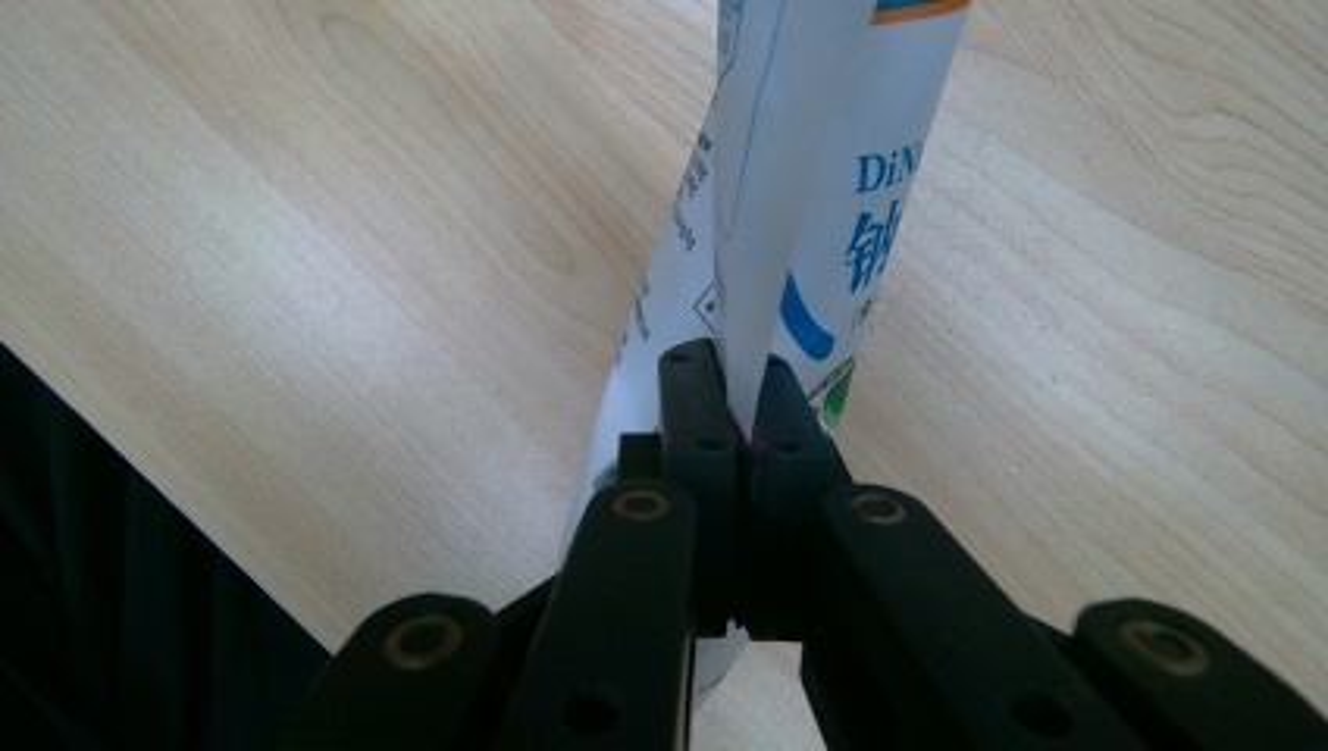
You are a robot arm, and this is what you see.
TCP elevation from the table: 0.085 m
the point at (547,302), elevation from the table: 0.000 m
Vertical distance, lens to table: 0.197 m
